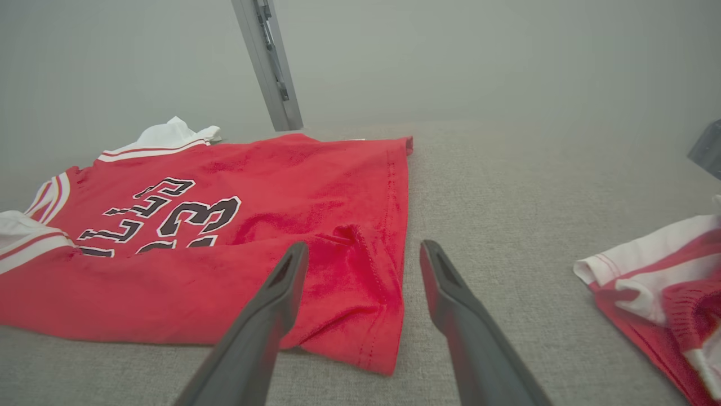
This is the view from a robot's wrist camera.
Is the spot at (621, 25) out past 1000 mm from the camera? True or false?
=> False.
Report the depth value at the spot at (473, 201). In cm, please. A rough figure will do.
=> 23 cm.
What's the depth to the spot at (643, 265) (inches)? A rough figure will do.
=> 7 in.
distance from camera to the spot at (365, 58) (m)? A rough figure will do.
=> 0.58 m.
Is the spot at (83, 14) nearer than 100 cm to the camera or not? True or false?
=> True.
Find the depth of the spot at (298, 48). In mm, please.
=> 582 mm.
